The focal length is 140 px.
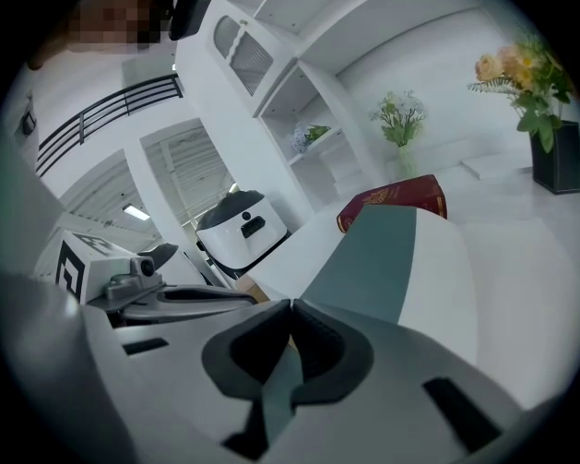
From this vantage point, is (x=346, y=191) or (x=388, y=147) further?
(x=346, y=191)

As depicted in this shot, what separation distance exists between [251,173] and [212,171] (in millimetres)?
3029

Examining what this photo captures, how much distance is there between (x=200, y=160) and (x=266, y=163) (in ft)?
8.569

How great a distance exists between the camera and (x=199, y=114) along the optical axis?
4.122ft

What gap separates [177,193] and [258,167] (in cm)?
331.4

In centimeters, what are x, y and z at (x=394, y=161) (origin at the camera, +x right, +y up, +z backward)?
(41.1, 27.7, -43.8)

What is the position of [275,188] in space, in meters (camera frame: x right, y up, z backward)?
(-0.120, 0.352, -1.098)

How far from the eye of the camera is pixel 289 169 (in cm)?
54.1

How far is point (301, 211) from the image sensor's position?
3.421 ft

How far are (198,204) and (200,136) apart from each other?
3256 mm

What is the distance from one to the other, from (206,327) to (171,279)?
2.670 ft

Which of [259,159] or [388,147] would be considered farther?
[259,159]

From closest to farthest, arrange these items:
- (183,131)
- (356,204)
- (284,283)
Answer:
(284,283) → (356,204) → (183,131)

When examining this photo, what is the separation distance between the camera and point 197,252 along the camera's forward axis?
1256mm

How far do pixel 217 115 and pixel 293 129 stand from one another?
43.27 inches

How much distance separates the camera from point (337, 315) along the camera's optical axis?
0.075 metres

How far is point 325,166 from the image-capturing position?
0.659m

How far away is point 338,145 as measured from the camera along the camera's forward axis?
559mm

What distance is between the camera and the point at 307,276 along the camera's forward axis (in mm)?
261

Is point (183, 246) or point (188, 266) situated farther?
point (183, 246)

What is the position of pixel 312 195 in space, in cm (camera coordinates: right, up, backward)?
(9.6, 16.0, -58.7)

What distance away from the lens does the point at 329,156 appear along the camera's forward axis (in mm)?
627

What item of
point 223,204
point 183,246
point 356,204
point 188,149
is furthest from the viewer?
point 188,149
